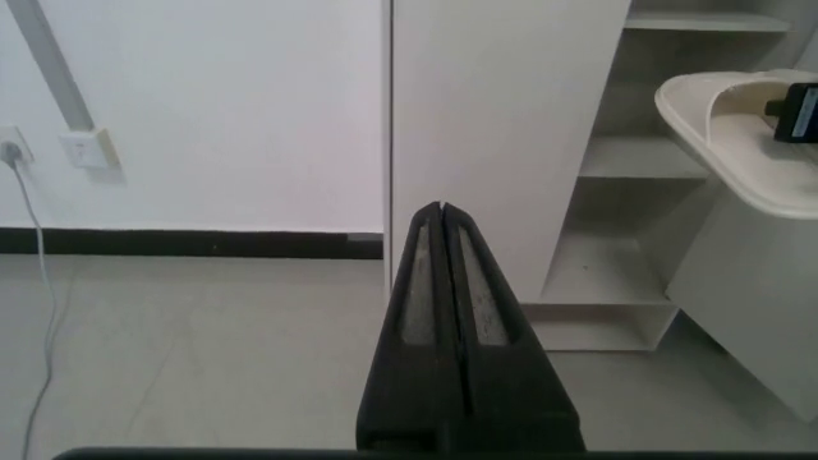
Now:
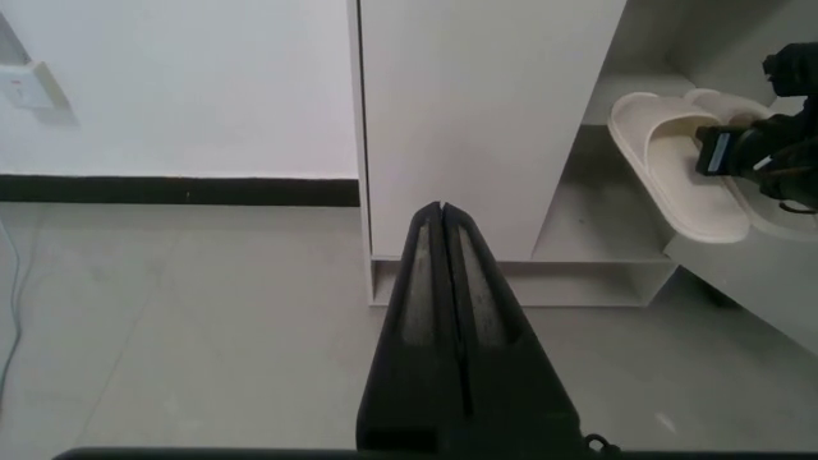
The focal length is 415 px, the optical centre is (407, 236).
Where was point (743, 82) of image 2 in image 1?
hidden
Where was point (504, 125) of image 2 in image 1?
[515, 177]
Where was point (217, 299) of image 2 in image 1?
[243, 344]
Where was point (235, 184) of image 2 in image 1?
[262, 237]
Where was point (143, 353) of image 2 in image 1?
[170, 396]
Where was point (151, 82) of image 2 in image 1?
[196, 145]
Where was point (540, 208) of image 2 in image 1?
[548, 252]
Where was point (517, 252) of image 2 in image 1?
[526, 293]
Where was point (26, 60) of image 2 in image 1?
[91, 127]
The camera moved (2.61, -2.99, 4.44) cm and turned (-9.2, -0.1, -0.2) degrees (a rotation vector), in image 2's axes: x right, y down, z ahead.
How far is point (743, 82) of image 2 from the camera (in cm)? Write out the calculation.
Match in image 1: hidden, so can't triangulate
Depth by eye ≈ 42.3 cm
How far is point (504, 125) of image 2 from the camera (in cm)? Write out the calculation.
Match in image 1: (515, 177)
Lens distortion: small
Corrected for the turn = (515, 177) rotated by (9.2, 0.1, 0.2) degrees = (520, 107)
Parallax in y = 107 - 125 = -18 px
Pixels from centre = 107 - 236 = -129 px
Depth = (focal length * move down - pixels from centre * move ahead) / parallax = (415 * (-2.99) - (-129) * 4.44) / (-18) = (-1240.85 - (-572.76)) / (-18) = -668.09 / (-18) = 37.1 cm
